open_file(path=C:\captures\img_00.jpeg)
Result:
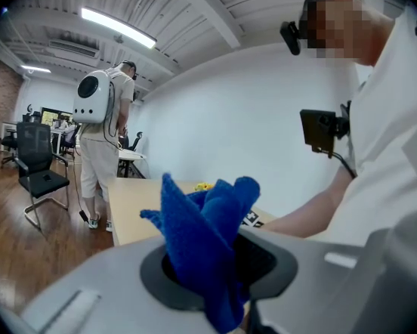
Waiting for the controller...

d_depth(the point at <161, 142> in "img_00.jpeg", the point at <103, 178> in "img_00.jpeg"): 1.29 metres
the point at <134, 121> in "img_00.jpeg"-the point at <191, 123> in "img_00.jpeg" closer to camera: the point at <191, 123> in "img_00.jpeg"
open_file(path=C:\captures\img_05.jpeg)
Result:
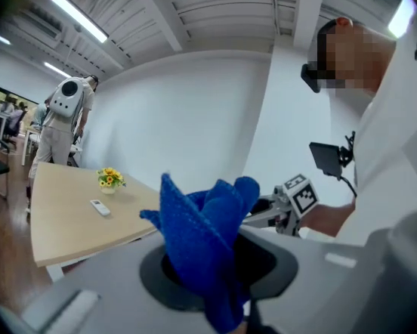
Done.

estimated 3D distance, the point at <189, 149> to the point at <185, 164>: 0.15 metres
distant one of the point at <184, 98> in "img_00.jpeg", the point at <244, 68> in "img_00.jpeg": the point at <184, 98> in "img_00.jpeg"
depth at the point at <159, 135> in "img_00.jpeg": 2.28 metres
